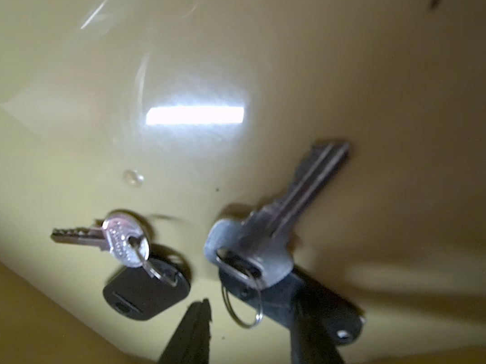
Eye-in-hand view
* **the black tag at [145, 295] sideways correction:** left: 0.04 m
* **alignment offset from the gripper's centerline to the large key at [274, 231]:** right: 0.01 m / up: 0.03 m
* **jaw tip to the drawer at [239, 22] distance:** 0.08 m
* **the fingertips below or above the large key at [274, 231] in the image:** below
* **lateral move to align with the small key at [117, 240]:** left: 0.04 m
